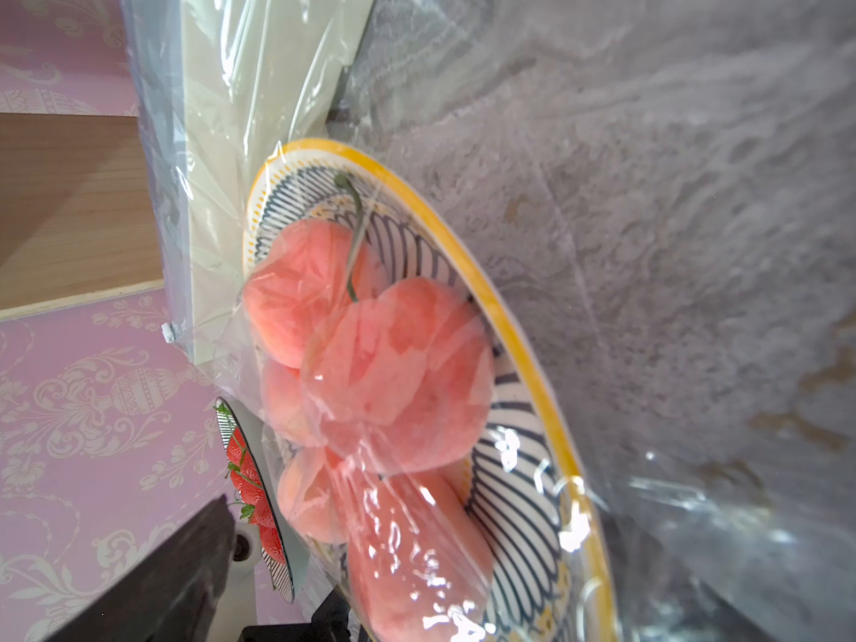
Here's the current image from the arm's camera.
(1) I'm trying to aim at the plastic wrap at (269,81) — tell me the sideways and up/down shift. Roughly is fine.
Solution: left by 5 cm, then up by 10 cm
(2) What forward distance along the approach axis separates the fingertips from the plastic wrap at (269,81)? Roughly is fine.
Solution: about 8 cm
